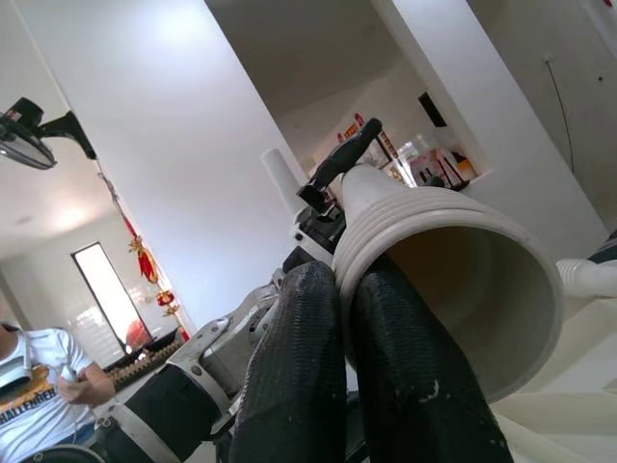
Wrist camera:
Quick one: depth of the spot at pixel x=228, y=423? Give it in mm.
Approx. 251 millimetres
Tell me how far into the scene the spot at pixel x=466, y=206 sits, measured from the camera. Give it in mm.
Approx. 84 millimetres
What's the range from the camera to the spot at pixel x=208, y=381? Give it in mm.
Approx. 249 millimetres
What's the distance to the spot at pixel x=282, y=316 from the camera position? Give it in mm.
Approx. 70 millimetres
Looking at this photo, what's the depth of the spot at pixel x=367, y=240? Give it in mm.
Approx. 86 millimetres
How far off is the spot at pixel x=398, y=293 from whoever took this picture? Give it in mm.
Approx. 72 millimetres
